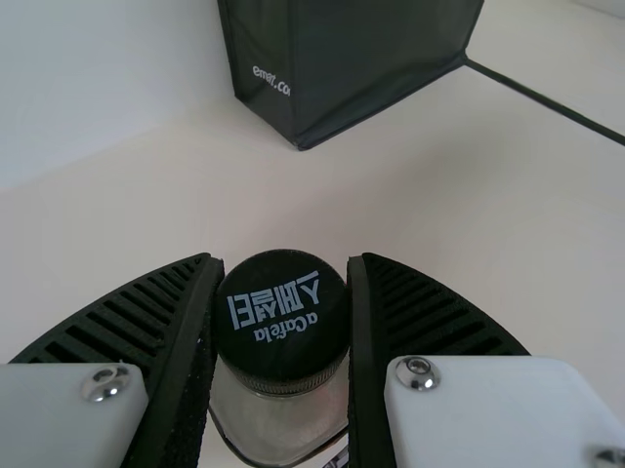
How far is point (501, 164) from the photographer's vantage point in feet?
1.298

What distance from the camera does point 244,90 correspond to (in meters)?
0.443

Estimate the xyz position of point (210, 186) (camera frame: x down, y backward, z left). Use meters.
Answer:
(-0.041, -0.377, 0.101)

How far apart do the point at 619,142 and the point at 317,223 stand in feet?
1.156

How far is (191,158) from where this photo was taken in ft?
1.320

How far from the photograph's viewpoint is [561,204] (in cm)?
36.2

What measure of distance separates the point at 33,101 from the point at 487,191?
0.432 meters

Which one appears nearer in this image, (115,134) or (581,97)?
(115,134)

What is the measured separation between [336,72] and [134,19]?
0.194 metres

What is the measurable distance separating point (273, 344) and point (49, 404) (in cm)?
5.0

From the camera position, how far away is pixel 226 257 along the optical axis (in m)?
0.328

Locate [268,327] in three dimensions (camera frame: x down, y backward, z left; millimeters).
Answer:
(27, -102, 12)

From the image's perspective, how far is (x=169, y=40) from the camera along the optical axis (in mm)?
379

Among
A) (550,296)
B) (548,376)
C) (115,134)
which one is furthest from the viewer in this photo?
(115,134)

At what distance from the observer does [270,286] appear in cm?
10.8

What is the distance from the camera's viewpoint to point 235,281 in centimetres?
11.0

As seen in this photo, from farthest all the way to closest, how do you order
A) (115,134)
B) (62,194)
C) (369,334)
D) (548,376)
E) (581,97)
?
(581,97) → (115,134) → (62,194) → (369,334) → (548,376)

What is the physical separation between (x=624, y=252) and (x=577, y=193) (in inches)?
2.75

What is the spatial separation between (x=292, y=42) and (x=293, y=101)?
60 millimetres

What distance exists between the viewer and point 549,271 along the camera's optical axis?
0.318 meters

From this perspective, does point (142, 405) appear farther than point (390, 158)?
No

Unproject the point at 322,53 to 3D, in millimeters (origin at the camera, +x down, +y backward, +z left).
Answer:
(-160, -347, -9)
